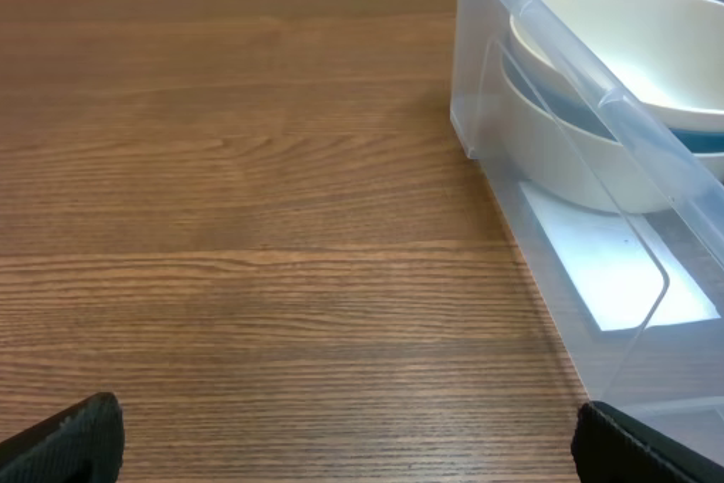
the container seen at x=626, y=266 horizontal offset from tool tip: Right: 165 mm
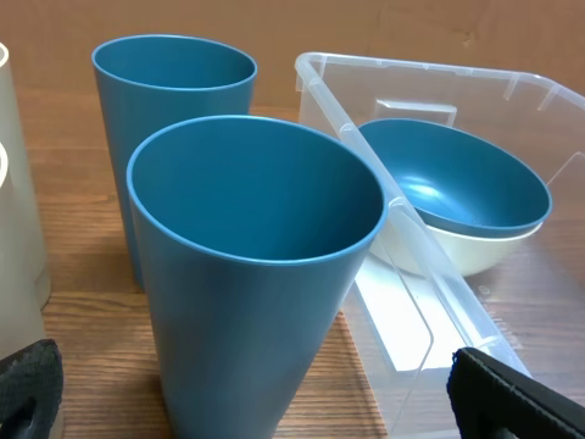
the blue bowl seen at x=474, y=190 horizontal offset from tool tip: Right: 204 mm
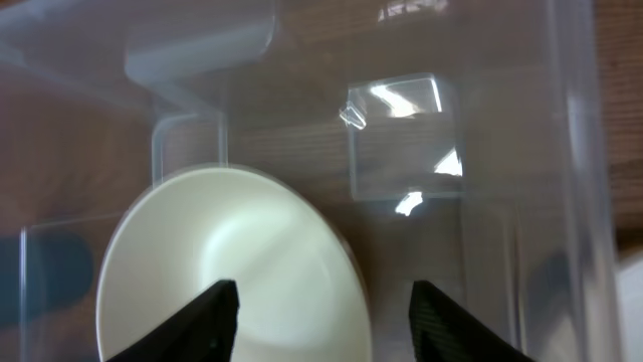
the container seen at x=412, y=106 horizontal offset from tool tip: Right: 60 mm
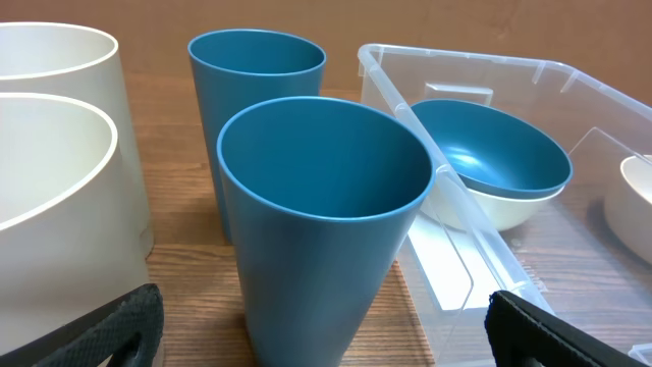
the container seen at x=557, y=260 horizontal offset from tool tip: Right: 234 mm
